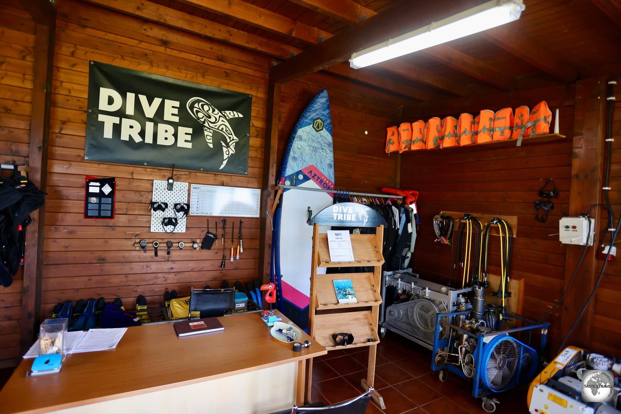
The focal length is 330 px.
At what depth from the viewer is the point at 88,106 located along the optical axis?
2.90m

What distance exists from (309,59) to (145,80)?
1.53 metres

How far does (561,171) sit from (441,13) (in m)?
2.25

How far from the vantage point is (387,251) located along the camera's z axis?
166 inches

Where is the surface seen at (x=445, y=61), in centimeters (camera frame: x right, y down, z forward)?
(129, -139, 319)

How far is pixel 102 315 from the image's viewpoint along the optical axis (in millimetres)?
2713

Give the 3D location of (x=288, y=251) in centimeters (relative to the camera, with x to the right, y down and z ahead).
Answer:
(-24, 50, 370)

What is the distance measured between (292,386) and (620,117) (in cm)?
348

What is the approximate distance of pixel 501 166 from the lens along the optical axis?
12.3 ft

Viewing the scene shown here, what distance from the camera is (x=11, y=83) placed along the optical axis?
2.65 meters

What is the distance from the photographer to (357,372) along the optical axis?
3.20 metres

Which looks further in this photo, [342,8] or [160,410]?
[342,8]

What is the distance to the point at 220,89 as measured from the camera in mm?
3455

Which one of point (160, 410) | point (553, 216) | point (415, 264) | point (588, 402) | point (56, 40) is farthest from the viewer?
point (415, 264)

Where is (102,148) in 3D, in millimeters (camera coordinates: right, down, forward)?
(-1848, -516, 2957)

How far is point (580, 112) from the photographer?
121 inches

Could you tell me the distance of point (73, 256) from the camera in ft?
9.57

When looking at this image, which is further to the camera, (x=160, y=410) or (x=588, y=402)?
(x=588, y=402)

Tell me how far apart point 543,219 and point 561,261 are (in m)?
0.43

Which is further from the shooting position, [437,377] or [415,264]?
[415,264]

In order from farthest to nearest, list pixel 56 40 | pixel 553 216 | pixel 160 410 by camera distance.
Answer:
pixel 553 216, pixel 56 40, pixel 160 410

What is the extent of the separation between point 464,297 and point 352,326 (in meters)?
1.72

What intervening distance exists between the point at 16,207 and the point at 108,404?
68.2 inches
